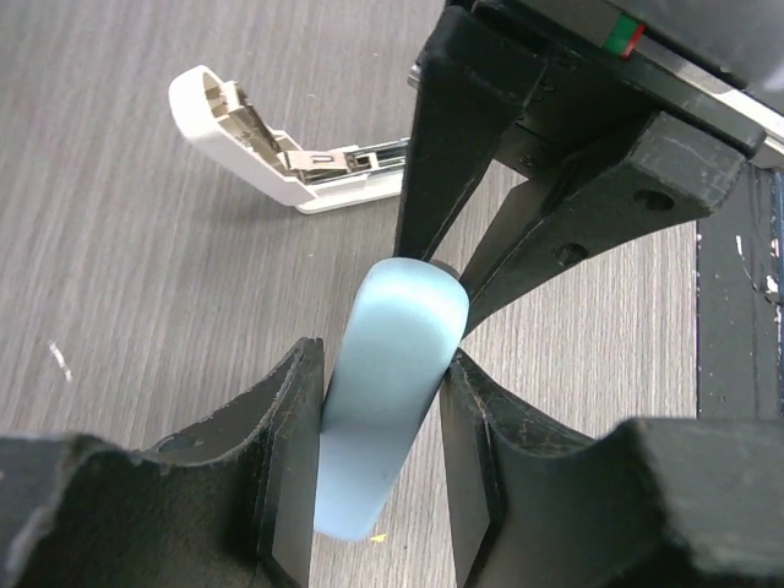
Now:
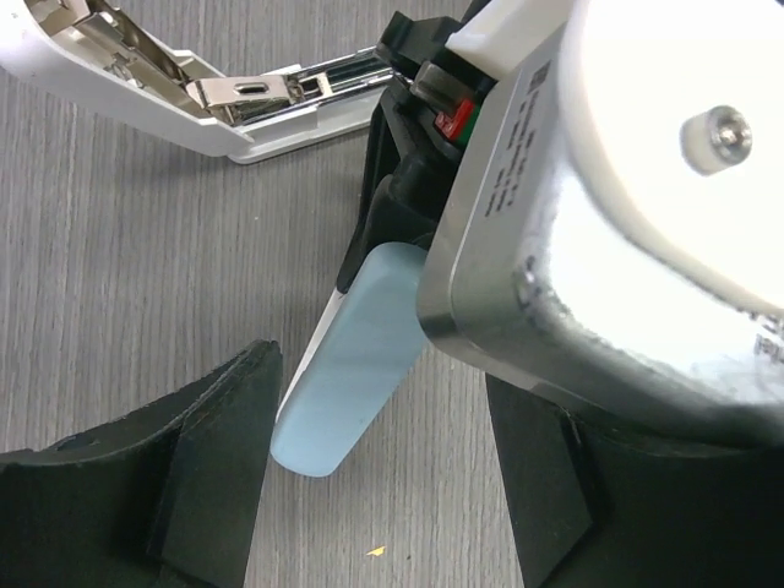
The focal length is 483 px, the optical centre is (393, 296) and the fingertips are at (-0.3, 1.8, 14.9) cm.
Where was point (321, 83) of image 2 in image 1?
[371, 160]
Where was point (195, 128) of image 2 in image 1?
[281, 183]
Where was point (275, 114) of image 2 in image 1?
[336, 178]
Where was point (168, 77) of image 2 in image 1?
[270, 148]
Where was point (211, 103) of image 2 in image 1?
[292, 167]
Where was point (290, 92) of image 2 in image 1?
[348, 164]
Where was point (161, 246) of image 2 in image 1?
[236, 270]
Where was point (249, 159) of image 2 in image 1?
[311, 211]
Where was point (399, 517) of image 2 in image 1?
[401, 510]
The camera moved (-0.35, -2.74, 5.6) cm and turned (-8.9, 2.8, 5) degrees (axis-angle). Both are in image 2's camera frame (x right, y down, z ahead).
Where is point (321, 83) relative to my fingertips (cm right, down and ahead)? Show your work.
Match in image 1: (371, 160)
Lens distortion: small
Without the rotation = (371, 160) rotated by (8.9, -2.8, -5) degrees = (329, 78)
Shift in x = 329 - 321 = 8 px, too small to triangulate
Depth by eye ≈ 20.1 cm
Right of the camera = (x - centre x) × depth / focal length = (321 - 393) × 20.1 / 483 = -3.0 cm
Down from the camera = (y - centre y) × depth / focal length = (83 - 296) × 20.1 / 483 = -8.9 cm
From the fingertips = (right, down, depth) - fingertips = (-3.0, -8.9, 20.1) - (-0.3, 1.8, 14.9) = (-2.7, -10.7, 5.2) cm
Between the fingers? no
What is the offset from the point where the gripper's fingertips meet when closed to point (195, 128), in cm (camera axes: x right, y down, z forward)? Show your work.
Match in image 1: (281, 183)
Lens distortion: small
Without the rotation = (281, 183) rotated by (8.9, -2.8, -5) degrees = (236, 110)
Shift in x = 236 - 195 = 41 px
Pixels from centre = 236 - 393 = -157 px
Depth = (focal length × move right - pixels from centre × move ahead) / shift = (483 × (-0.35) - (-157) × 5.6) / 41 = (-169.05 - (-879.2)) / 41 = 710.15 / 41 = 17.3 cm
Right of the camera = (x - centre x) × depth / focal length = (195 - 393) × 17.3 / 483 = -7.1 cm
Down from the camera = (y - centre y) × depth / focal length = (128 - 296) × 17.3 / 483 = -6.0 cm
From the fingertips = (right, down, depth) - fingertips = (-7.1, -6.0, 17.3) - (-0.3, 1.8, 14.9) = (-6.8, -7.8, 2.4) cm
Between the fingers? no
